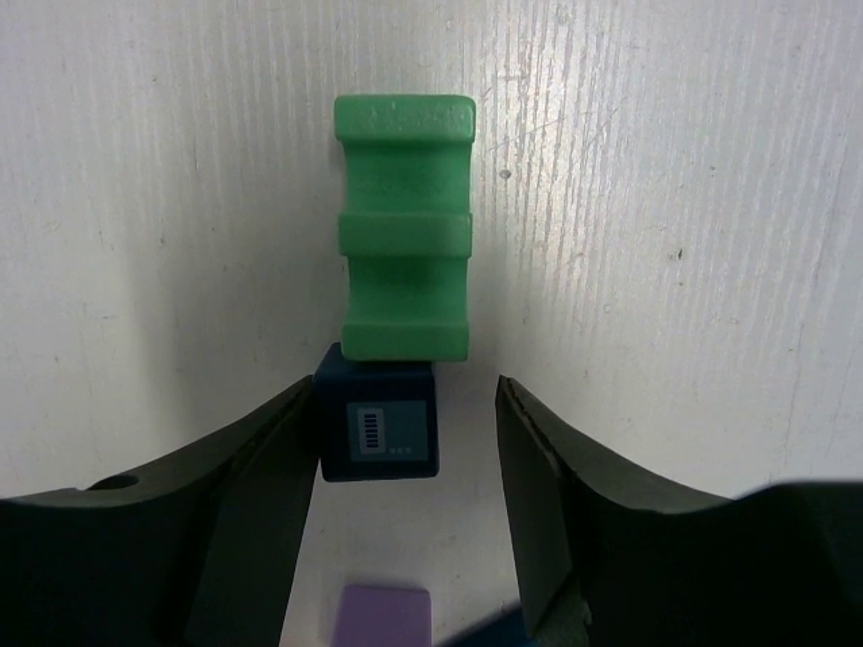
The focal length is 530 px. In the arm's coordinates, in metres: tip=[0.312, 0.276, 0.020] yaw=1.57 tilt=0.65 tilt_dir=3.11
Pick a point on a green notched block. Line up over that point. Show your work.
Green notched block: at (406, 223)
Spot straight below the gripper: (409, 390)
Offset right in the picture ≈ 0.000 m
Offset up in the picture ≈ 0.047 m
Picture right, in the arm's axes = (cos(yaw), sin(yaw)) = (cos(1.57), sin(1.57)) = (0.001, 1.000)
Picture up, in the arm's axes = (-sin(yaw), cos(yaw)) = (-1.000, 0.001)
Move = offset right * picture right + offset up * picture up = 0.000 * (0.001, 1.000) + 0.047 * (-1.000, 0.001) = (-0.047, 0.000) m
New position = tip + move = (0.312, 0.276) + (-0.047, 0.000) = (0.265, 0.276) m
Distance to move = sqrt((-0.047)^2 + 0.000^2) = 0.047 m
Lined up already (within 0.02 m)? 0.047 >= 0.02, so no
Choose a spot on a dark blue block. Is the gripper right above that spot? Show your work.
Dark blue block: at (375, 405)
Spot straight below the gripper: (409, 390)
Offset right in the picture ≈ -0.008 m
Offset up in the picture ≈ 0.005 m, ignoring height (the point only appears below the landing spot because of the viewpoint)
Picture right, in the arm's axes = (cos(yaw), sin(yaw)) = (cos(1.57), sin(1.57)) = (0.001, 1.000)
Picture up, in the arm's axes = (-sin(yaw), cos(yaw)) = (-1.000, 0.001)
Move = offset right * picture right + offset up * picture up = -0.008 * (0.001, 1.000) + 0.005 * (-1.000, 0.001) = (-0.005, -0.008) m
New position = tip + move = (0.312, 0.276) + (-0.005, -0.008) = (0.307, 0.268) m
Distance to move = sqrt((-0.005)^2 + (-0.008)^2) = 0.009 m
Lined up (within 0.02 m)? 0.009 < 0.02, so yes
